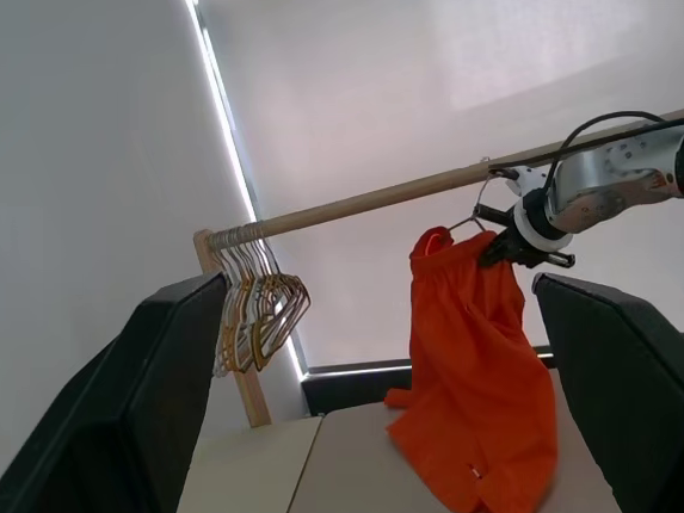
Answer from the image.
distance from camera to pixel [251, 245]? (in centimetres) Approximately 76.6 cm.
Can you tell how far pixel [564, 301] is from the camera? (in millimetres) Approximately 97 mm.
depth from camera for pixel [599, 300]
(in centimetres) Approximately 8.4 cm.
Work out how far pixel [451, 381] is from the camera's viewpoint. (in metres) Approximately 0.592 m.
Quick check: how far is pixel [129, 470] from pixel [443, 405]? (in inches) Approximately 23.7 in.
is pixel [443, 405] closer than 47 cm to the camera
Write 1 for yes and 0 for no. 0
